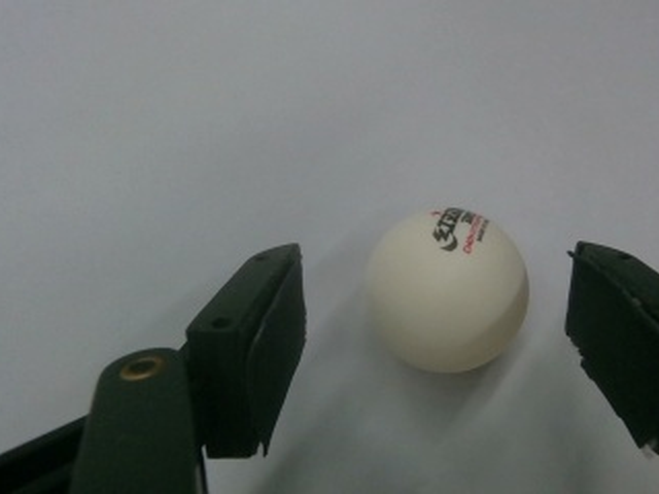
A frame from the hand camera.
(1) Please check if the white table tennis ball at [445, 276]'s width goes beyond 2 cm.
A. No
B. Yes
Solution: B. Yes
(2) How far into the scene is the white table tennis ball at [445, 276], counting from the camera?
A. 9.2 cm
B. 15.9 cm
C. 47.7 cm
D. 27.5 cm
Solution: A. 9.2 cm
